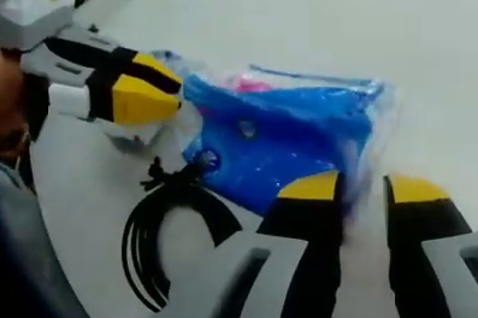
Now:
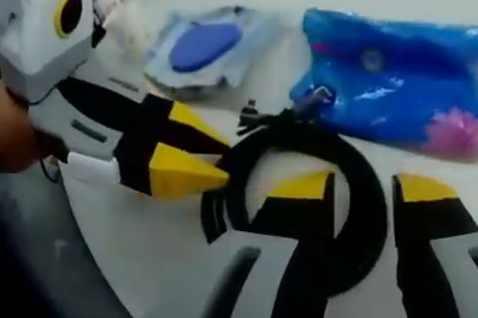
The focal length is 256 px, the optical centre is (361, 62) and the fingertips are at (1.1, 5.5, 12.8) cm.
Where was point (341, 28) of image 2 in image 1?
[216, 99]
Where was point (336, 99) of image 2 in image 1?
[221, 163]
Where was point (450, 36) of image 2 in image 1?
[313, 107]
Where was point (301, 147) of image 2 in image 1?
[197, 207]
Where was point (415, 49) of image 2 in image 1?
[281, 121]
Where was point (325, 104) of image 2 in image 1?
[212, 167]
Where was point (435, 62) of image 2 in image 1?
[299, 131]
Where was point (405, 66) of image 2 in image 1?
[274, 135]
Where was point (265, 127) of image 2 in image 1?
[166, 185]
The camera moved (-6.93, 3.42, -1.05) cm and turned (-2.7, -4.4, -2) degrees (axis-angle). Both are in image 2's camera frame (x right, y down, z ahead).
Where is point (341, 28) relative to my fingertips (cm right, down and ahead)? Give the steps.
Same point in image 1: (216, 99)
Lens distortion: too large to triangulate
Estimated depth ≈ 15.9 cm
Right of the camera = (x - centre x) · depth / focal length = (341 - 361) · 15.9 / 256 = -1.2 cm
Down from the camera = (y - centre y) · depth / focal length = (28 - 62) · 15.9 / 256 = -2.1 cm
From the fingertips = (right, down, depth) - fingertips = (-1.2, -2.1, 15.9) - (1.1, 5.5, 12.8) = (-2.3, -7.6, 3.1) cm
Between the fingers? no
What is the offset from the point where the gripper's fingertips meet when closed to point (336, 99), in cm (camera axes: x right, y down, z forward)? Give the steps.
Same point in image 1: (221, 163)
Lens distortion: too large to triangulate
Estimated depth ≈ 16.5 cm
Right of the camera = (x - centre x) · depth / focal length = (336 - 361) · 16.5 / 256 = -1.6 cm
Down from the camera = (y - centre y) · depth / focal length = (99 - 62) · 16.5 / 256 = 2.4 cm
From the fingertips = (right, down, depth) - fingertips = (-1.6, 2.4, 16.5) - (1.1, 5.5, 12.8) = (-2.7, -3.1, 3.7) cm
Between the fingers? no
